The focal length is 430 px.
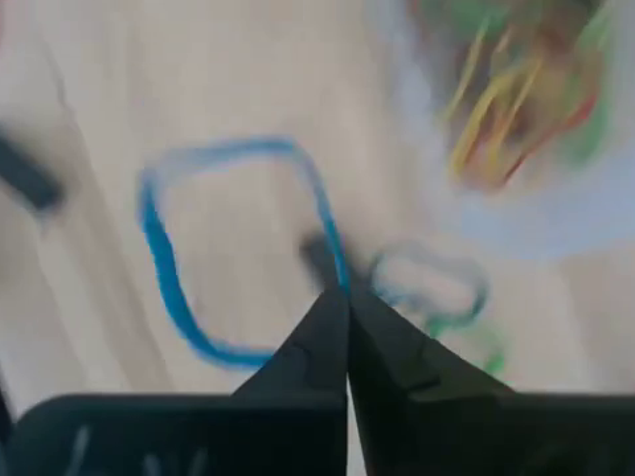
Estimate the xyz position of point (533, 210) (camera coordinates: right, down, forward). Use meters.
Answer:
(0.124, -0.016, 0.254)

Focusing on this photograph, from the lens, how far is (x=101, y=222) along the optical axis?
0.231m

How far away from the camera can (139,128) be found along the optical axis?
0.231 m

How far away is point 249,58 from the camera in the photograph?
0.236m

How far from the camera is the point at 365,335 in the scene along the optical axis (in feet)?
0.253

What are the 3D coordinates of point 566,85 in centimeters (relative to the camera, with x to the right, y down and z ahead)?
(12.6, -7.7, 22.4)

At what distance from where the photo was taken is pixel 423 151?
0.246 meters

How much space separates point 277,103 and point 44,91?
12.8 centimetres

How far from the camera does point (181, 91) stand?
23.3 centimetres

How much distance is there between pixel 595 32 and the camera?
0.744ft

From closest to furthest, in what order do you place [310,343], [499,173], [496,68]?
[310,343] → [496,68] → [499,173]

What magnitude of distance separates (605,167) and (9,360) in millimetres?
357

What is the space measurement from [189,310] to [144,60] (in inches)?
5.54

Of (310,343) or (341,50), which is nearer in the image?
(310,343)

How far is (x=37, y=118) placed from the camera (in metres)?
0.226

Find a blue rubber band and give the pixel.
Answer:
(228, 251)

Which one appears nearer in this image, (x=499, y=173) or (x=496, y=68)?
(x=496, y=68)

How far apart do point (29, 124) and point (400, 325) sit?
0.240 metres
